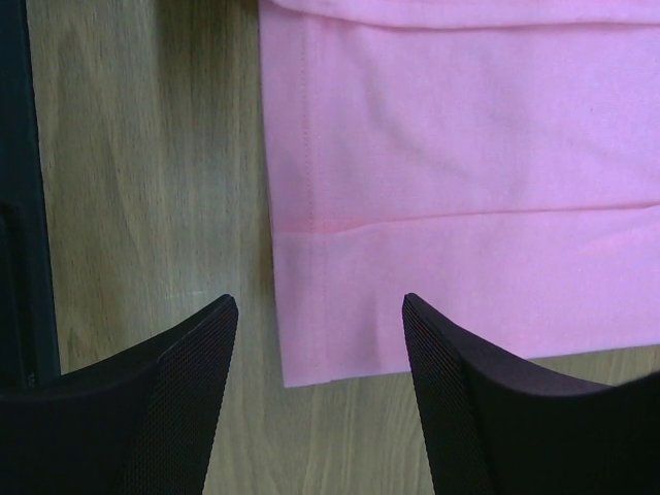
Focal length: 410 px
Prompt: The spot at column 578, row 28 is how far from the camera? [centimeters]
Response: Around 16.8 cm.

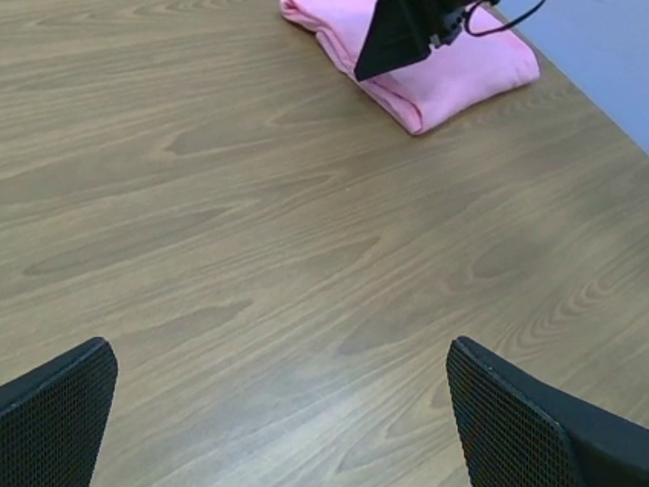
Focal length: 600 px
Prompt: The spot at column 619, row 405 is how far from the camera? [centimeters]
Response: Around 48.8 cm.

